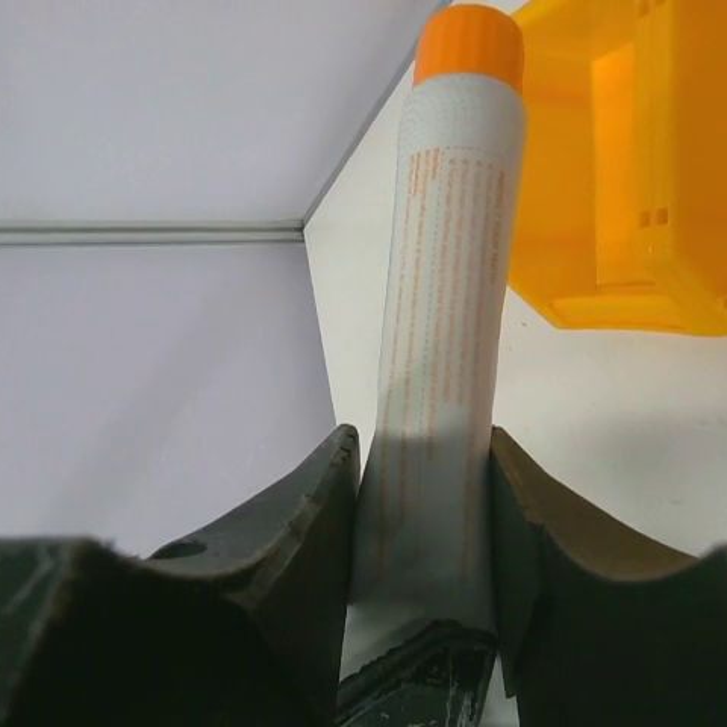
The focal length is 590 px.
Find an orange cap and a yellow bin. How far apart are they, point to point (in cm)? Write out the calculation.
Orange cap: at (467, 38), depth ≈ 13.4 cm
Yellow bin: at (717, 185), depth ≈ 25.7 cm
Difference across the image ≈ 11.8 cm
Depth difference = 25.7 - 13.4 = 12.3 cm
Total distance = √(difference across the image² + depth difference²) = √(11.8² + 12.3²) = 17.0 cm
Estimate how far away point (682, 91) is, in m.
0.24
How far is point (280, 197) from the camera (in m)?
0.87
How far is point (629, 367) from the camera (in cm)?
37.5
